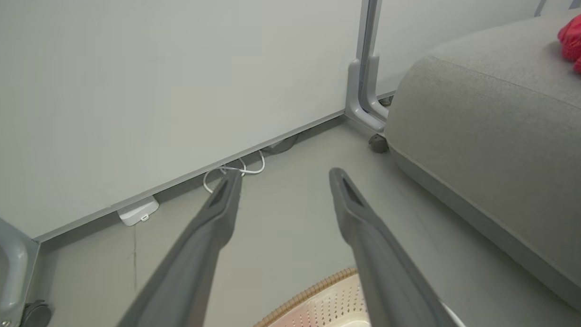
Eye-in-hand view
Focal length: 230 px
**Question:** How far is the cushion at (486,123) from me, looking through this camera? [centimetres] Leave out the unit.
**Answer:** 36.3

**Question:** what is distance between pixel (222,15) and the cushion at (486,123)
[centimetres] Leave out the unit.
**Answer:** 51.6

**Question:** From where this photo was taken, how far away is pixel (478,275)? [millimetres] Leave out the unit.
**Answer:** 450

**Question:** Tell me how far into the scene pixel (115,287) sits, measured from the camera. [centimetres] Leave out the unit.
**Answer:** 49.7

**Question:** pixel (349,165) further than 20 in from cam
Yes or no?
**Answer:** Yes

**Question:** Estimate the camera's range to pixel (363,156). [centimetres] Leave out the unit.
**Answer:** 72.8

